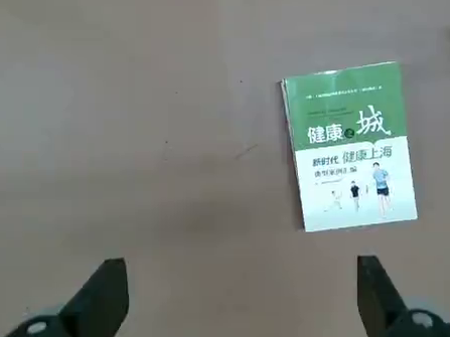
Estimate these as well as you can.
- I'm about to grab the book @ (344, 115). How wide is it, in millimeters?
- About 175 millimeters.
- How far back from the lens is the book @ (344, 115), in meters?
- The depth is 0.592 meters.
